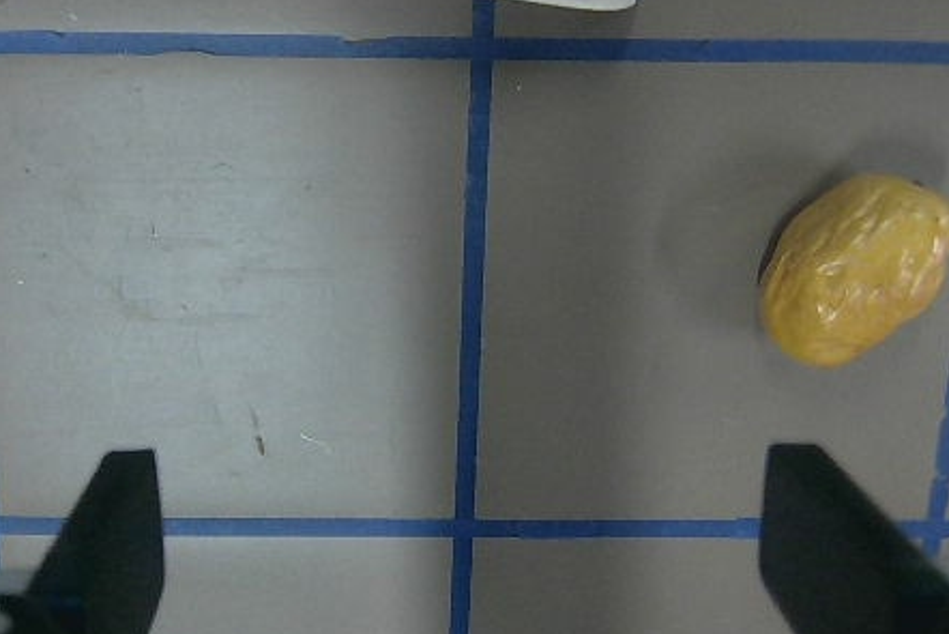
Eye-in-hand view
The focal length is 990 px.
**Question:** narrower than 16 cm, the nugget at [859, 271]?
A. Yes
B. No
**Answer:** A

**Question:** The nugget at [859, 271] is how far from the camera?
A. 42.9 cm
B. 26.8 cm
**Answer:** A

